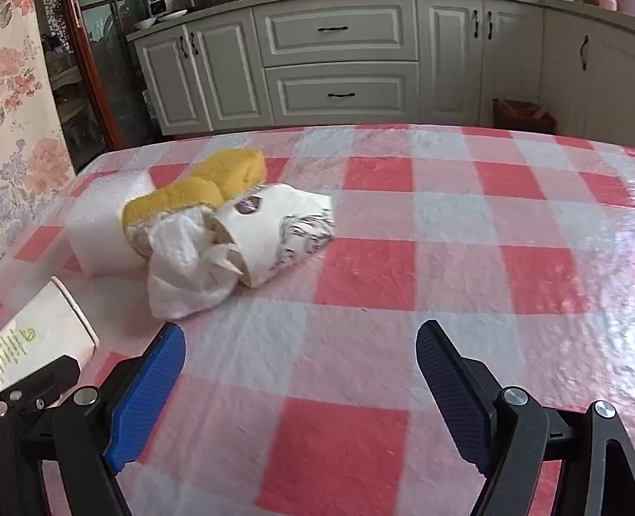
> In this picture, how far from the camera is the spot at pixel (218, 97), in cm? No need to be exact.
~162 centimetres
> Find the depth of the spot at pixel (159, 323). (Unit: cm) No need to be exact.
~19 centimetres
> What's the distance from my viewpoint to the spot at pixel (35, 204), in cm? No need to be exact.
~53 centimetres
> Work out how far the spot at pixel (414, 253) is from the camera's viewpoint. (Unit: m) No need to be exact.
~0.21 metres
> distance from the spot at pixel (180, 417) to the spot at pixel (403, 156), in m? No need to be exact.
~0.27 metres
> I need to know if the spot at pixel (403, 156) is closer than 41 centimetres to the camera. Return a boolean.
True
